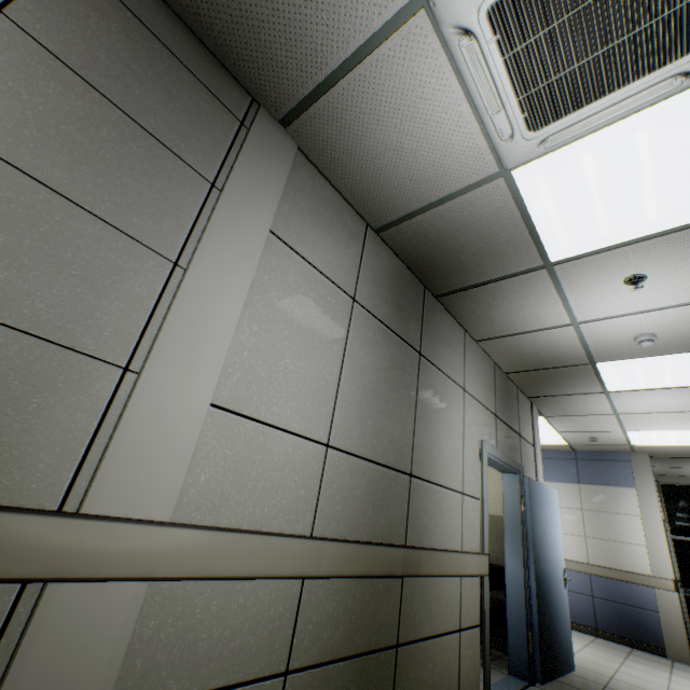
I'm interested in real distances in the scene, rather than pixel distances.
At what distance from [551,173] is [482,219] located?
0.48 meters

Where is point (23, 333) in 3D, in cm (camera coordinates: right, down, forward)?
(-99, -3, 106)

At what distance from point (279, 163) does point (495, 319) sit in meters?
2.59

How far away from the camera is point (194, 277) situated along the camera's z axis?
150cm

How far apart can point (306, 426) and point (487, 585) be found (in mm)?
2639

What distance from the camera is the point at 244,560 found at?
1.43 m

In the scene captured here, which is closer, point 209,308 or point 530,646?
point 209,308

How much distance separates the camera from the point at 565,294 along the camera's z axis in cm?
303

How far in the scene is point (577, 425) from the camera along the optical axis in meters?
6.08

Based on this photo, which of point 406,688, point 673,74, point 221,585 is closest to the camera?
point 221,585

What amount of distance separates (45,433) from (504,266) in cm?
300

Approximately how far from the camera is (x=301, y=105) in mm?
1965

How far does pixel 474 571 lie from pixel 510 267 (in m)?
2.60

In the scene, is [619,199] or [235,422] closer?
[235,422]

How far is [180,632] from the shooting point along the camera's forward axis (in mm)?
1255

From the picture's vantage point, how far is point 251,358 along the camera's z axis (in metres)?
1.68

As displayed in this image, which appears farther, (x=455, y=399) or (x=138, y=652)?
(x=455, y=399)

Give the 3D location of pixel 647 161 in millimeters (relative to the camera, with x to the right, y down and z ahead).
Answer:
(1683, -1023, 1920)

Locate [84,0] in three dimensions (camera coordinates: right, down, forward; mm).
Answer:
(-1035, -1369, 1371)

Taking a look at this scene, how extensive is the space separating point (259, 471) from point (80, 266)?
1.09 metres

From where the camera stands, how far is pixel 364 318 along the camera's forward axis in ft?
8.06

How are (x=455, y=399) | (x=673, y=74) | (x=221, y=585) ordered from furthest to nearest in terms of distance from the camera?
(x=455, y=399) > (x=673, y=74) > (x=221, y=585)

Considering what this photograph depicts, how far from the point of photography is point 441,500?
2.84m
